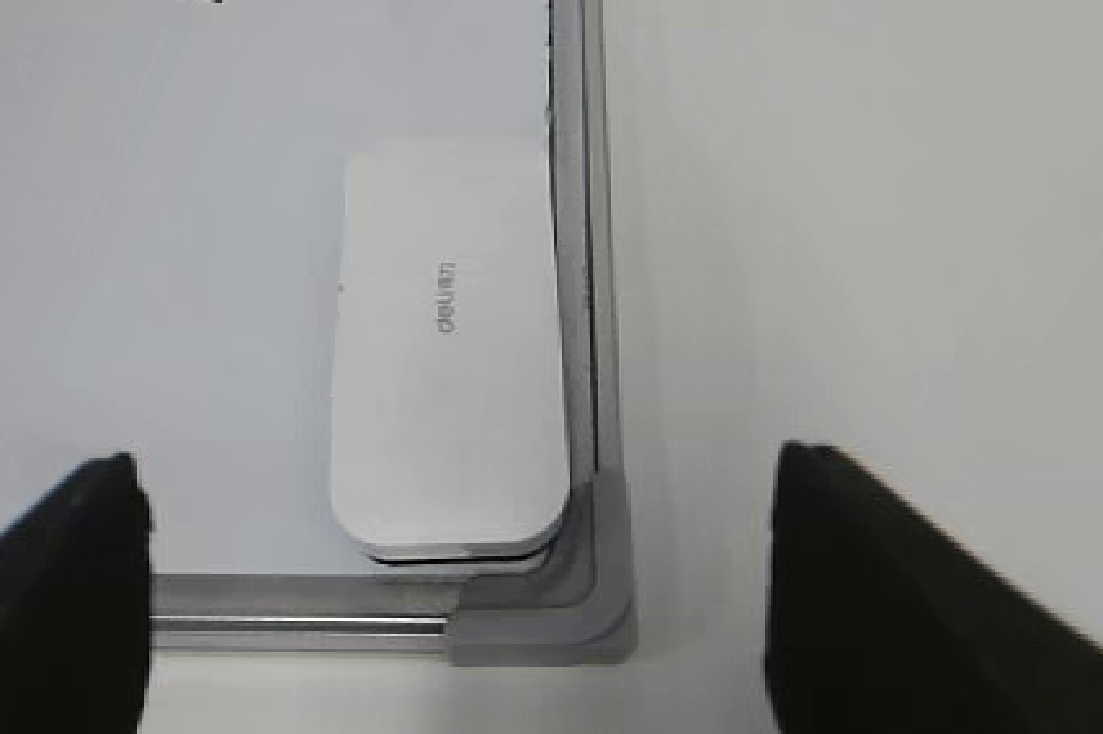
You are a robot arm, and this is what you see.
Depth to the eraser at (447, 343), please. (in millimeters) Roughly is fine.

352

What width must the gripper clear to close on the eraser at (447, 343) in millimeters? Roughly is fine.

63

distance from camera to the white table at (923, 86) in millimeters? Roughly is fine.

429

